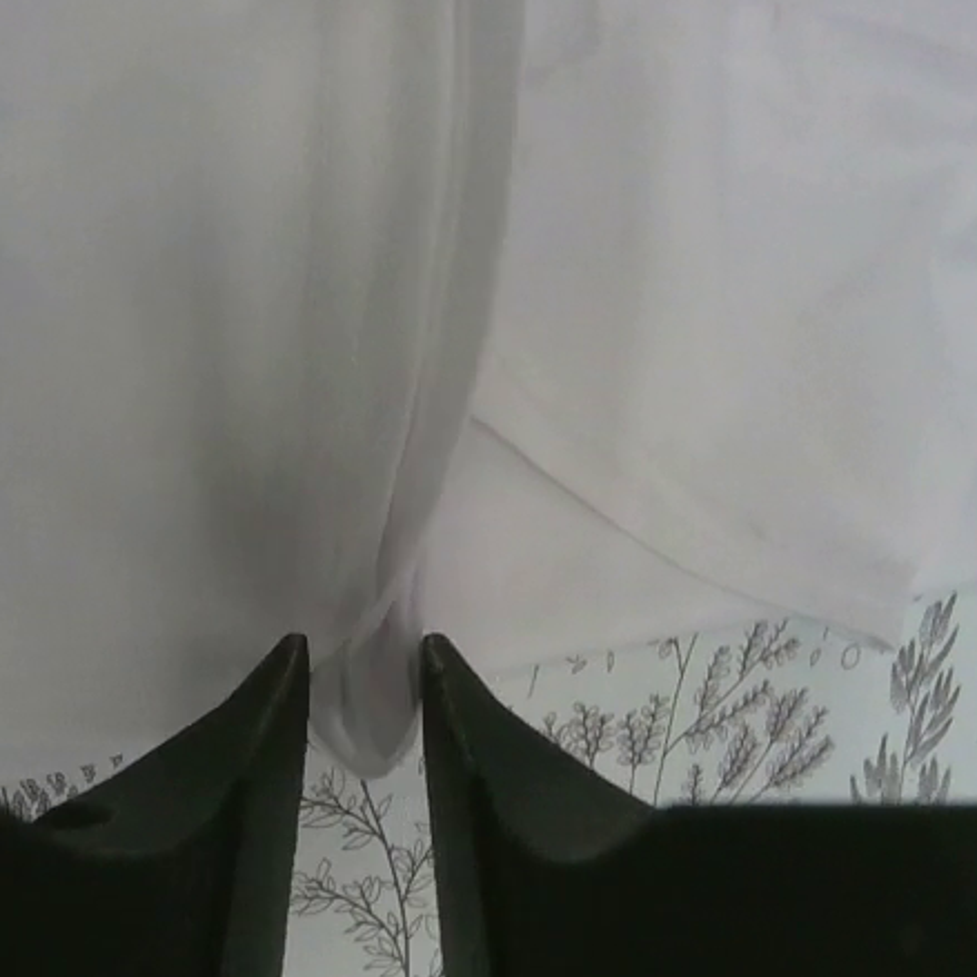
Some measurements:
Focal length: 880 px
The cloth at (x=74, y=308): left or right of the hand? It's left for the cloth at (x=74, y=308).
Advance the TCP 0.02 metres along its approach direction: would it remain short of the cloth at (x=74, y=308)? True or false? True.
